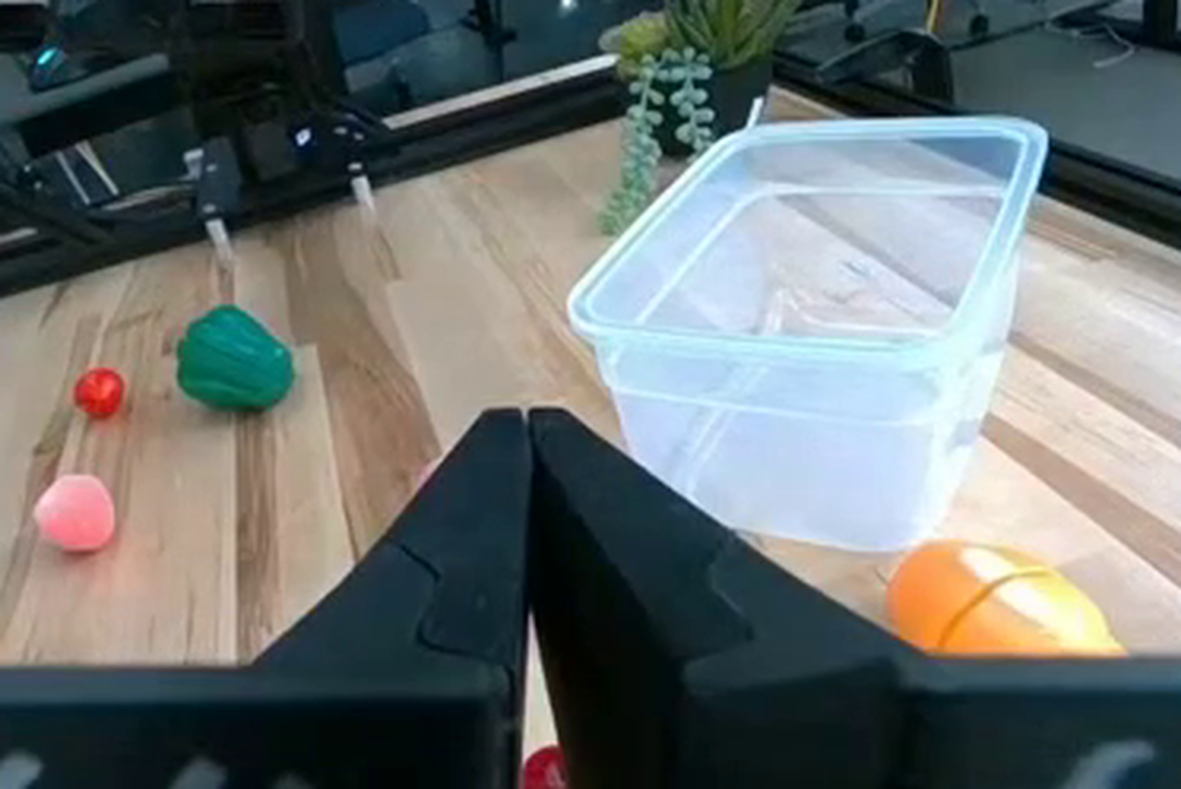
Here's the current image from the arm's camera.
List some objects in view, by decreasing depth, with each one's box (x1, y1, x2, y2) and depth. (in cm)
- small red tomato: [73, 368, 127, 418], 51.5 cm
- clear plastic container: [570, 117, 1048, 551], 43.5 cm
- pink toy fruit: [35, 475, 117, 551], 40.9 cm
- orange toy vegetable: [887, 542, 1124, 656], 26.0 cm

